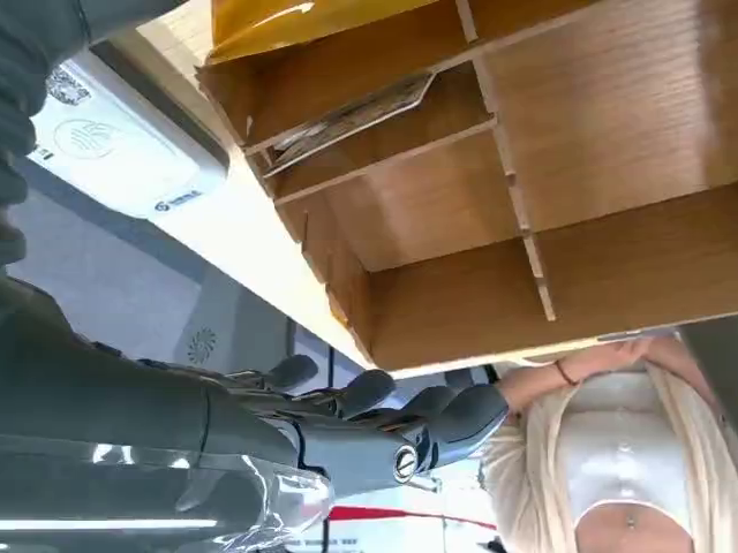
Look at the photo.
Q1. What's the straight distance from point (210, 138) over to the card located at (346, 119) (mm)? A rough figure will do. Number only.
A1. 144

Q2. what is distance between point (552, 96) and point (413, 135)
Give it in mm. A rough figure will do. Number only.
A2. 69

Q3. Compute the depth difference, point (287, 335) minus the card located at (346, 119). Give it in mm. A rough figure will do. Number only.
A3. 1354

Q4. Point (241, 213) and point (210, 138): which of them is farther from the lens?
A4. point (241, 213)

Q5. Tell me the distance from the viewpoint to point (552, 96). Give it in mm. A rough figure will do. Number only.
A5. 219

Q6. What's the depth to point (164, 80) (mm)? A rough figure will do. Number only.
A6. 272

